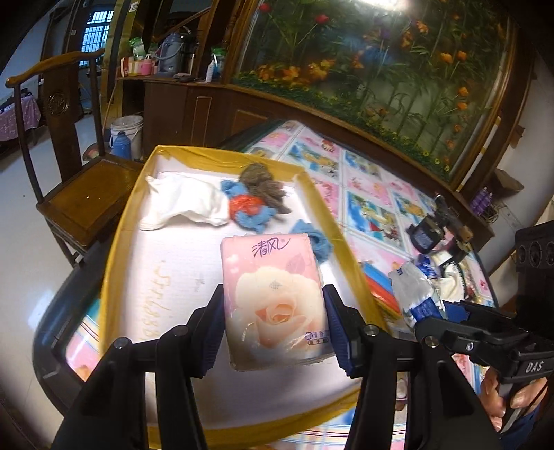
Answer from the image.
Suppose the right side of the image were blacked out. Would the part of the yellow-rimmed tray at column 117, row 242 be hidden?
Answer:
no
A crop window starts centred on the image; to move it farther from the yellow-rimmed tray at column 117, row 242, should it slide left or right?
Answer:
right
